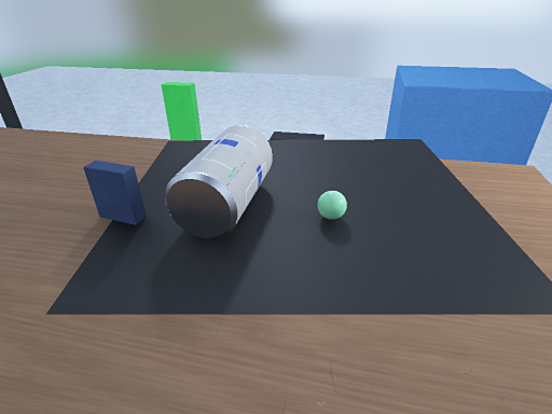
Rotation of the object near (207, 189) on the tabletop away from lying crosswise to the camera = 76°
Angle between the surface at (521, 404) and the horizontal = 0°
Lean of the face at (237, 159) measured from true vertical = 54°
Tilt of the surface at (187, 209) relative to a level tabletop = 90°
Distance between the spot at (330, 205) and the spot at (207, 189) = 113 millimeters
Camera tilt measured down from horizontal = 32°
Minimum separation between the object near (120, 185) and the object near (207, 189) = 37 millimeters
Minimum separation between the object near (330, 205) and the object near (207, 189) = 60 millimeters
